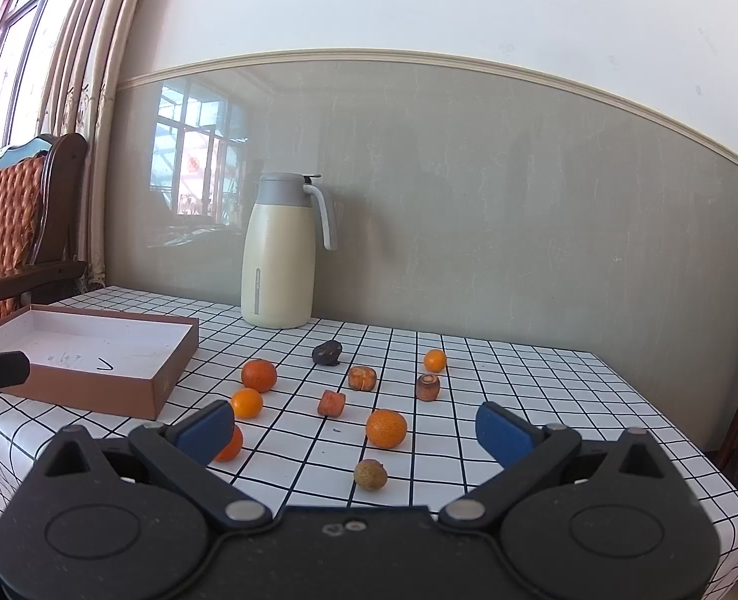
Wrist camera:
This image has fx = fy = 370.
What depth would a depth sensor at the camera report for the surface at (476, 65)? I need it in centimeters. A rough figure will do. Approx. 63 cm
Does the surface at (552, 541) or the surface at (108, 105) sit farther from the camera? The surface at (108, 105)
What depth does the camera see the surface at (441, 101) at? I need it in centimeters. A rough figure will do. Approx. 66 cm
How much distance separates the camera from the surface at (270, 585)? I need it in centimeters. A rough figure will do. Approx. 4 cm
